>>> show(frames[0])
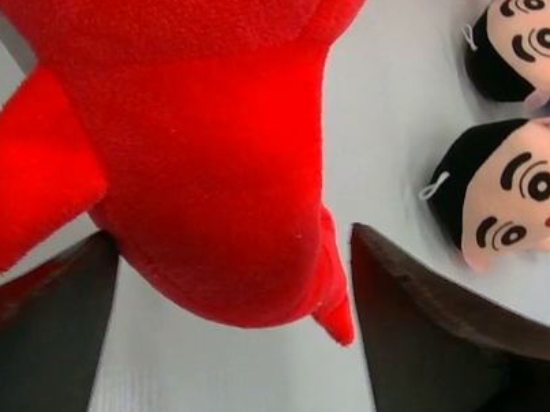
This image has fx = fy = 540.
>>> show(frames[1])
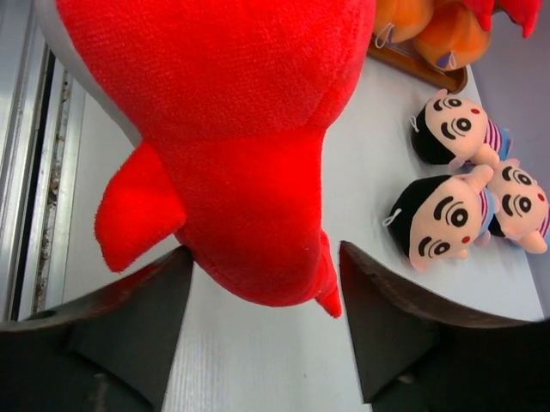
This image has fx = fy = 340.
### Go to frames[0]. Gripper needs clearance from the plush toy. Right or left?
left

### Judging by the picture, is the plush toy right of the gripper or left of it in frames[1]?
right

